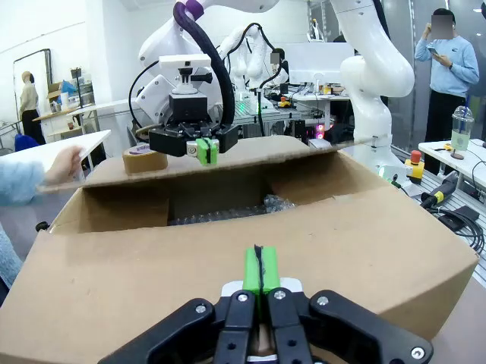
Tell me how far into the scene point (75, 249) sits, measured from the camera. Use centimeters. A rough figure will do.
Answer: approx. 19 centimetres
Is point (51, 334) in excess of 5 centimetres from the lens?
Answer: yes
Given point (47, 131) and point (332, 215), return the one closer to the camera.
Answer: point (332, 215)
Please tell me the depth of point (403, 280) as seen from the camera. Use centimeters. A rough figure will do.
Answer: approx. 15 centimetres
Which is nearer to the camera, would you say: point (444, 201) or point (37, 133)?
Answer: point (444, 201)
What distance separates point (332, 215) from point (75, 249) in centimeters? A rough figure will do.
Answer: approx. 22 centimetres
